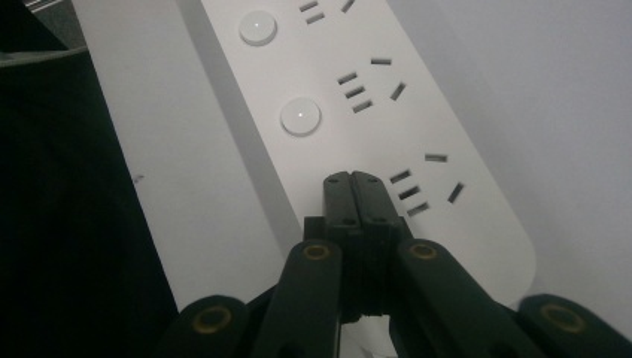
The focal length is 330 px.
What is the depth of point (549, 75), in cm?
14.9
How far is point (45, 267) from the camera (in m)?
0.160
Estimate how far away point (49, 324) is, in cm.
15.0
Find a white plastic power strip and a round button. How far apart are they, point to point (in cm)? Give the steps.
White plastic power strip: at (321, 51), depth ≈ 12.6 cm
Round button: at (257, 26), depth ≈ 12.8 cm
Offset across the image ≈ 2.8 cm
Depth offset = 12.8 - 12.6 = 0.2 cm
Total distance = √(offset across the image² + depth offset²) = √(2.8² + 0.2²) = 2.8 cm
